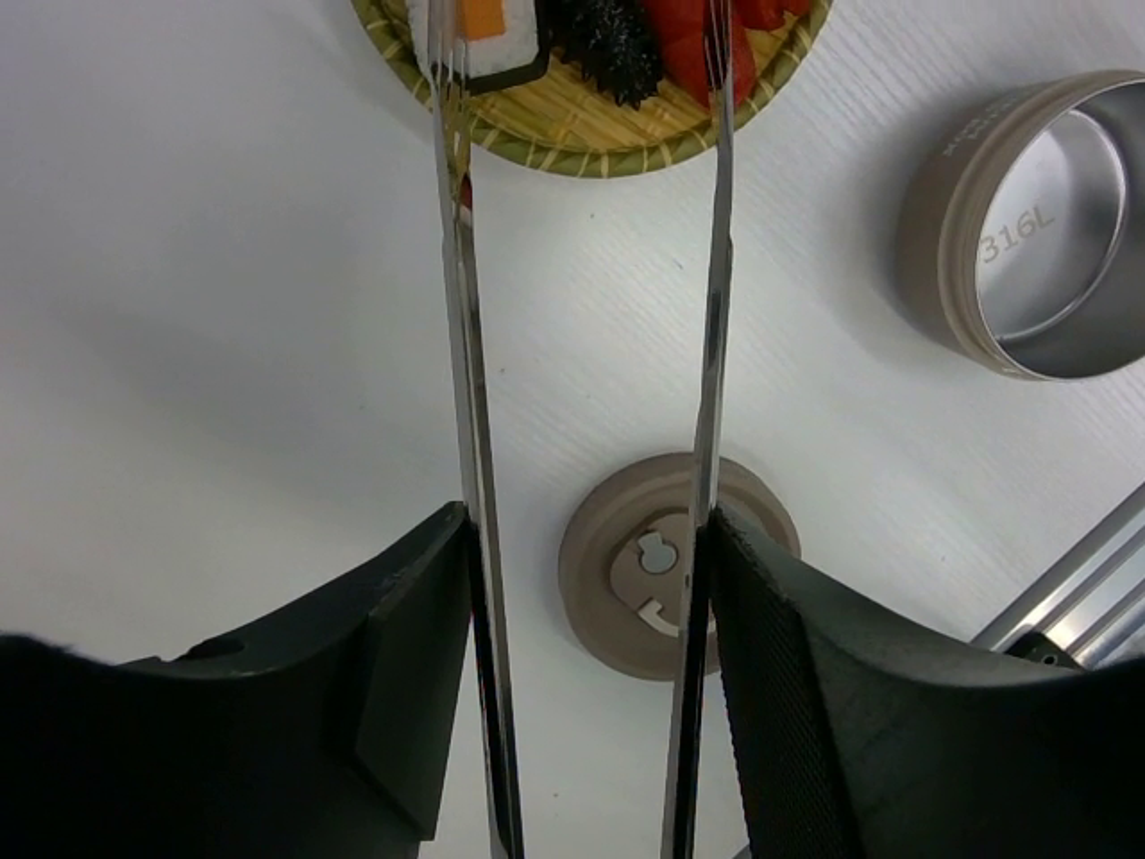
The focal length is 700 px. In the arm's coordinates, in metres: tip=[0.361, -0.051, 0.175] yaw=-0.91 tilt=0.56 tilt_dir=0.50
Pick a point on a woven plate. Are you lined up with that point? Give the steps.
Woven plate: at (609, 160)
Spot straight below the gripper: (552, 361)
Gap right in the image ≈ 0.021 m
Gap up in the image ≈ 0.080 m
Image right, in the arm's axes = (cos(yaw), sin(yaw)) = (cos(-0.91), sin(-0.91)) = (0.614, -0.790)
Image up, in the arm's axes = (-sin(yaw), cos(yaw)) = (0.790, 0.614)
Move = gap right × image right + gap up × image up = 0.021 × (0.614, -0.790) + 0.080 × (0.790, 0.614) = (0.076, 0.033) m
New position = tip + move = (0.361, -0.051) + (0.076, 0.033) = (0.437, -0.018) m
Length of the move = √(0.076² + 0.033²) = 0.083 m
Lined up (within 0.02 m)? 0.083 ≥ 0.02, so no
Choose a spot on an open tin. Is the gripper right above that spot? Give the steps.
Open tin: at (938, 224)
Spot straight below the gripper: (552, 361)
Gap right in the image ≈ 0.147 m
Gap up in the image ≈ 0.057 m
Image right, in the arm's axes = (cos(yaw), sin(yaw)) = (cos(-0.91), sin(-0.91)) = (0.614, -0.790)
Image up, in the arm's axes = (-sin(yaw), cos(yaw)) = (0.790, 0.614)
Move = gap right × image right + gap up × image up = 0.147 × (0.614, -0.790) + 0.057 × (0.790, 0.614) = (0.135, -0.081) m
New position = tip + move = (0.361, -0.051) + (0.135, -0.081) = (0.496, -0.132) m
Length of the move = √(0.135² + (-0.081)²) = 0.157 m
Lined up (within 0.02 m)? 0.157 ≥ 0.02, so no
